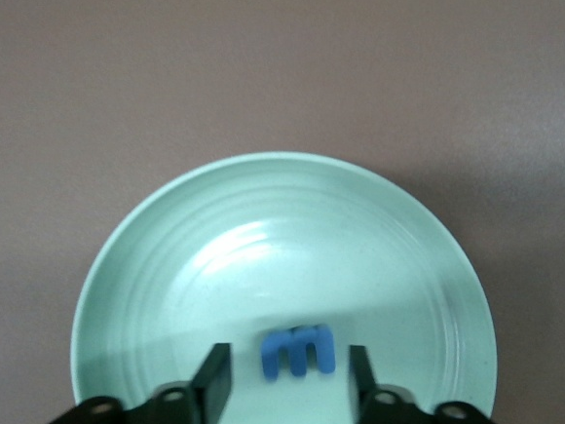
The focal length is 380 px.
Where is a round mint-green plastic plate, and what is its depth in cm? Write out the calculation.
Location: (258, 243)
Edge pixels: (78, 307), (487, 307)
Size in pixels = 487 - 78 = 409 px
Real size ≈ 19.0 cm
Depth = focal length · real size / size in pixels = 380 · 19.0 / 409 = 17.7 cm
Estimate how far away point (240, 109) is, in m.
0.196
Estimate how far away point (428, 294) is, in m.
0.186
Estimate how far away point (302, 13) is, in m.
0.192
